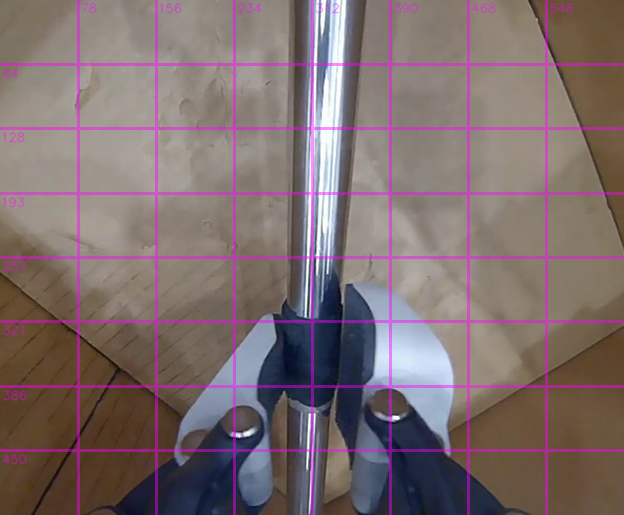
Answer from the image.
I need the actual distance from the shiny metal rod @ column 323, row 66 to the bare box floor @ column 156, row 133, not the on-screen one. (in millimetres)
86 millimetres

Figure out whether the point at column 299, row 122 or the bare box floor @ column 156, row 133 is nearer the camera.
the point at column 299, row 122

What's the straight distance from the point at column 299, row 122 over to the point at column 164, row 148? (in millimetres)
79 millimetres

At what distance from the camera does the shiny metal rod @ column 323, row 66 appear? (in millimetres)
79 millimetres

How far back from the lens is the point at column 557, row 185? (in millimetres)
160 millimetres

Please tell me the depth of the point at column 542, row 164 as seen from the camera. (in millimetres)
156 millimetres

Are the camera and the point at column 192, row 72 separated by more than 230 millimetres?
no

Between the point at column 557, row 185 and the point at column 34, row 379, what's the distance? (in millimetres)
211 millimetres

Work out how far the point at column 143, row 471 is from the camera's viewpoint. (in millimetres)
153 millimetres

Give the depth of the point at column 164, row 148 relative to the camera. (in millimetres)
145 millimetres

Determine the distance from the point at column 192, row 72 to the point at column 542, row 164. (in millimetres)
133 millimetres

